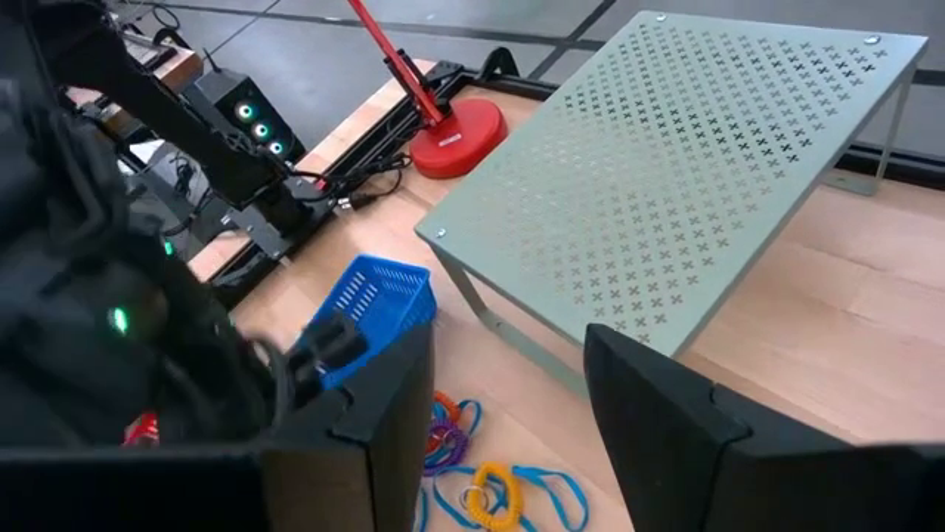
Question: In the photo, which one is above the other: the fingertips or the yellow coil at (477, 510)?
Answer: The fingertips

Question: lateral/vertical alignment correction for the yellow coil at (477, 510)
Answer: Left 5 mm, down 272 mm

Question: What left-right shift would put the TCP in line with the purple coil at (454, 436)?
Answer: Left 26 mm

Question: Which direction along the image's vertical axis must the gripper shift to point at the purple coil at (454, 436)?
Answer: Down

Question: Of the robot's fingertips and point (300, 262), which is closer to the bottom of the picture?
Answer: The robot's fingertips

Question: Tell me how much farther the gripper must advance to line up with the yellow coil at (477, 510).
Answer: 200 mm

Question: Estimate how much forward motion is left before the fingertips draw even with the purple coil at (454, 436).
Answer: 256 mm

